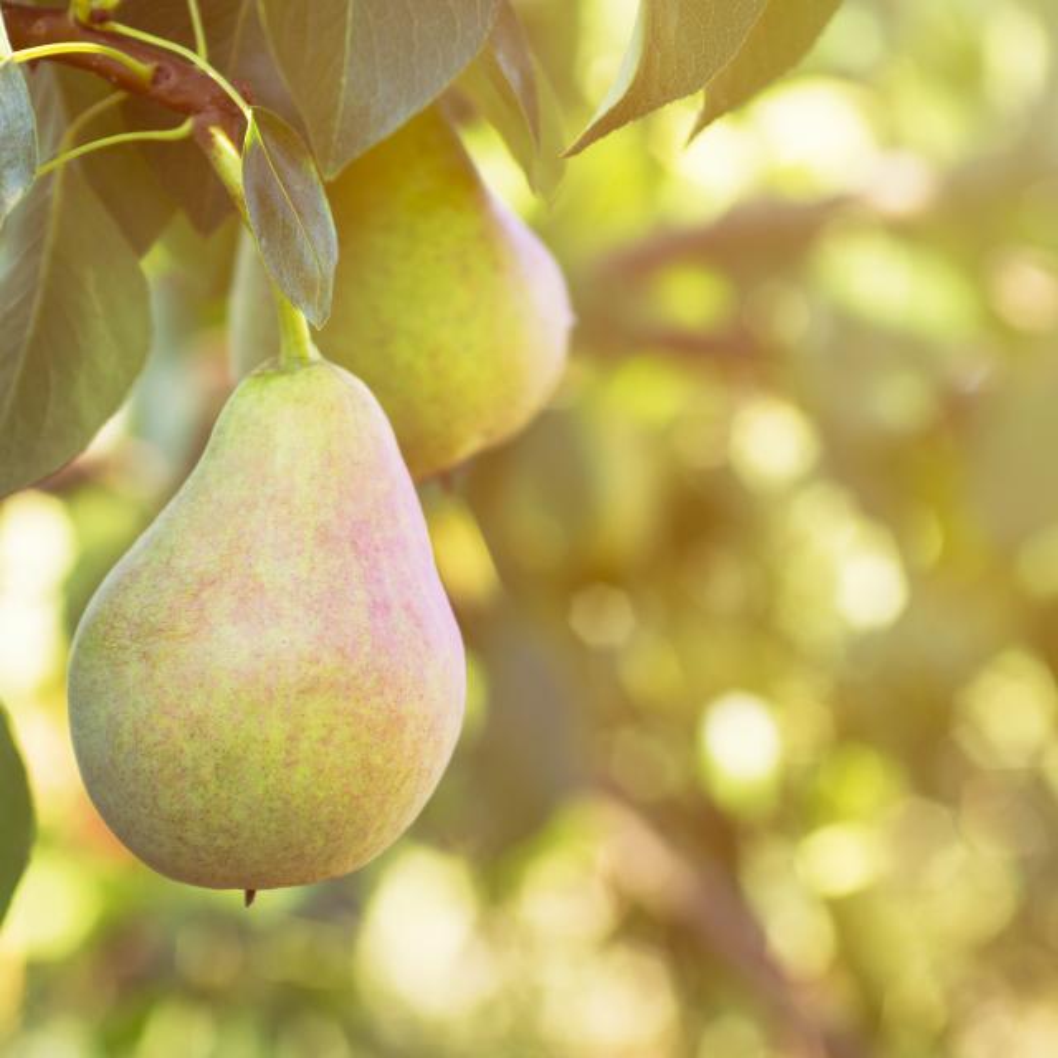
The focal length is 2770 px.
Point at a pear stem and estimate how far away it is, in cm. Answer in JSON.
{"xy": [285, 309], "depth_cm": 52.2}
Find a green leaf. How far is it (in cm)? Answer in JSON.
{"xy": [290, 214], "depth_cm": 48.2}
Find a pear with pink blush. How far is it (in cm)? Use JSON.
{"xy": [273, 652], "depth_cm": 48.2}
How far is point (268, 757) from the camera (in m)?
0.48
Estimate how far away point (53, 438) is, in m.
0.56
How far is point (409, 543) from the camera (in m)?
0.52
